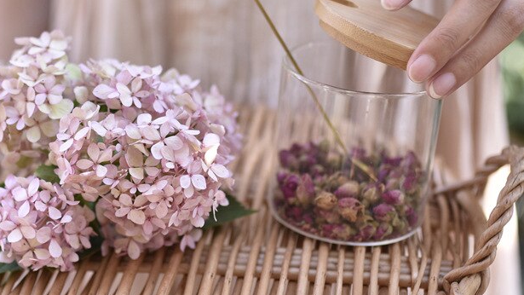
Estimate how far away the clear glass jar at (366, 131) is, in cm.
60.7
